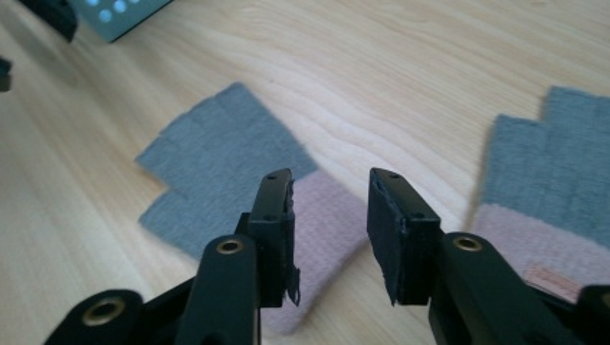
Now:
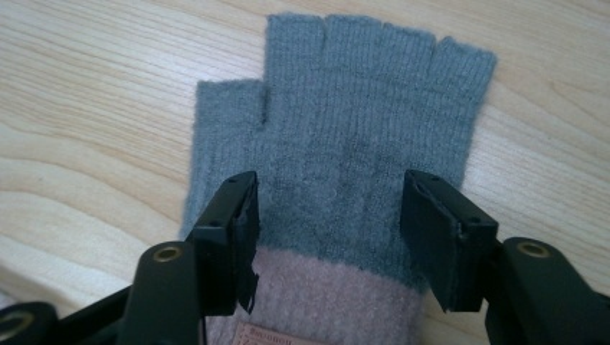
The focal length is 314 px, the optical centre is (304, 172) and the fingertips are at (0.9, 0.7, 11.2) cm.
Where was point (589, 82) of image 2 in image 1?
out of view
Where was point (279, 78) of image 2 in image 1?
[559, 127]
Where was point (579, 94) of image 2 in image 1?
out of view
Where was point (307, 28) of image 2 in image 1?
[585, 100]
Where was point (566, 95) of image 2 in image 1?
out of view
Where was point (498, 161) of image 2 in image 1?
out of view
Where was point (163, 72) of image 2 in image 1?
[460, 101]
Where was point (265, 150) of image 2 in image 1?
[544, 167]
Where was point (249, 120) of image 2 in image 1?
[535, 146]
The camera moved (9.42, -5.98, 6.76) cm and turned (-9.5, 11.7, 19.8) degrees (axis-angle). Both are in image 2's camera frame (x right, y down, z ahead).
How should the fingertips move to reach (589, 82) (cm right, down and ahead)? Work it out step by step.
In image 1: out of view, so can't triangulate
Estimated depth ≈ 13.0 cm
Right of the camera = (x - centre x) × depth / focal length = (589 - 304) × 13.0 / 314 = 11.8 cm
Down from the camera = (y - centre y) × depth / focal length = (82 - 172) × 13.0 / 314 = -3.7 cm
Offset = (right, down, depth) - fingertips = (11.8, -3.7, 13.0) - (0.9, 0.7, 11.2) = (10.9, -4.4, 1.8) cm
If I closed now, would that point be between the fingertips? no
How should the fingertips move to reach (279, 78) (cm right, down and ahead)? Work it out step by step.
In image 1: (559, 127)
Lens distortion: small
With the camera's turn undone = (559, 127) rotated by (9.5, -11.7, -19.8) degrees = (443, 13)
Parallax in x = 443 - 279 = 164 px
Pixels from centre = 443 - 304 = 139 px
Depth = (focal length × move right - pixels from centre × move ahead) / parallax = (314 × 9.42 - 139 × 6.76) / 164 = (2957.88 - 939.64) / 164 = 2018.24 / 164 = 12.3 cm
Right of the camera = (x - centre x) × depth / focal length = (279 - 304) × 12.3 / 314 = -1.0 cm
Down from the camera = (y - centre y) × depth / focal length = (78 - 172) × 12.3 / 314 = -3.7 cm
Offset = (right, down, depth) - fingertips = (-1.0, -3.7, 12.3) - (0.9, 0.7, 11.2) = (-1.9, -4.4, 1.1) cm
If I closed now, would that point be between the fingertips? no
